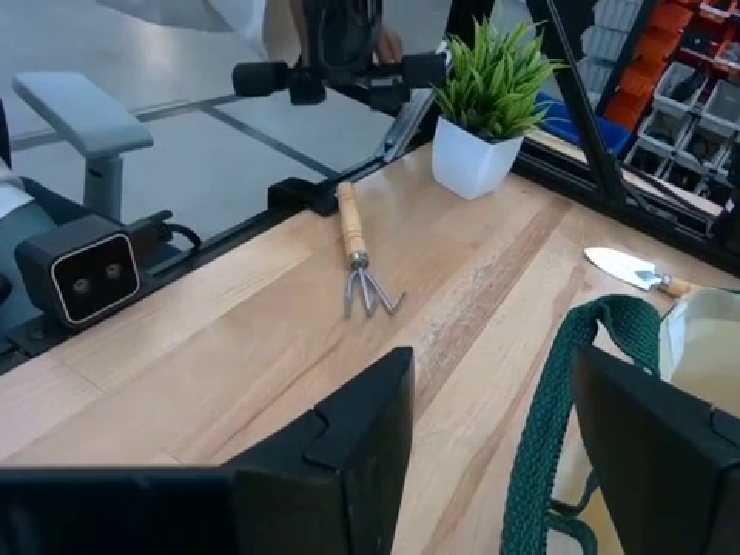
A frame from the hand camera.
Operator: In 'from the camera, the wooden handle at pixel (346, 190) is on the ___ of the blade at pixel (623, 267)', which option is incorrect, left or right?
a: right
b: left
Robot: a
Operator: If this photo were flipped top-to-bottom, would the wooden handle be to the left or right of the blade?
a: left
b: right
Robot: a
